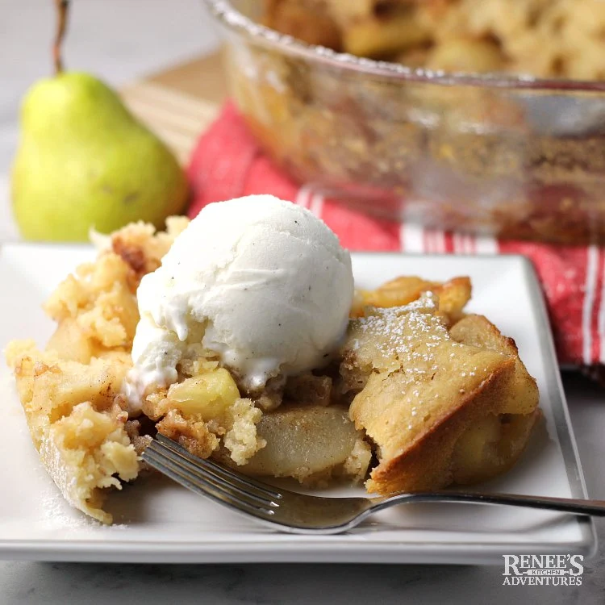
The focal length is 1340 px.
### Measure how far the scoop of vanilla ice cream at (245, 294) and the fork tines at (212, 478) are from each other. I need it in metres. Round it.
~0.05m

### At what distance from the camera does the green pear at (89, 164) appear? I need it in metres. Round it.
~0.54m

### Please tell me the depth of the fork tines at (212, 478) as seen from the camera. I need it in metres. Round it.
~0.35m

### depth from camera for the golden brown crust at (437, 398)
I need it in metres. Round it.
~0.35m

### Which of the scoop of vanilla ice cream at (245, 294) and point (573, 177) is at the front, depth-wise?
The scoop of vanilla ice cream at (245, 294)

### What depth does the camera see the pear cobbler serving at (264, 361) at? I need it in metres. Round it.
~0.37m

